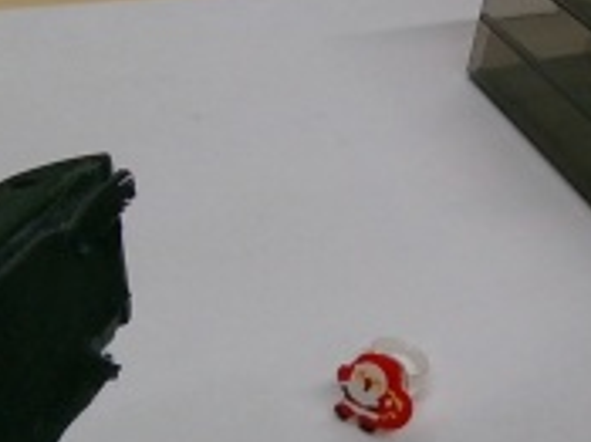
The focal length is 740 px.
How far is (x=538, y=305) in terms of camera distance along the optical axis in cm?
26.1

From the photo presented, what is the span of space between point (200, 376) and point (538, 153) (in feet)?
0.601

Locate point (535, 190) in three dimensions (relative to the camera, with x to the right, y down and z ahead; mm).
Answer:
(104, -13, 306)

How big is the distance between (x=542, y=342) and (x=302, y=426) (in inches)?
3.47

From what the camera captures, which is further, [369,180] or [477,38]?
[477,38]

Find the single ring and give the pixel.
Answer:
[376, 382]

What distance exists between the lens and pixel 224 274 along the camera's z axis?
0.872 feet

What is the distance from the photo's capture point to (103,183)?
93 millimetres

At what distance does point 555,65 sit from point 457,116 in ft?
0.184

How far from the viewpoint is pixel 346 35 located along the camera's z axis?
0.390m

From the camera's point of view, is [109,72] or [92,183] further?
[109,72]

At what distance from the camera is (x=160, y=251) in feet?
0.894

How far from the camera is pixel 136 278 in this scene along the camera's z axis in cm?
26.4

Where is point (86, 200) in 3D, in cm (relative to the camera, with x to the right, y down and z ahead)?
(-2.3, -0.2, 8.9)

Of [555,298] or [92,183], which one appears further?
[555,298]

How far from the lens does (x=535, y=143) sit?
32.7 cm

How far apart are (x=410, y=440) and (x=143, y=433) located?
0.077 m

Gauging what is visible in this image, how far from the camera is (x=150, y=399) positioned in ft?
0.755
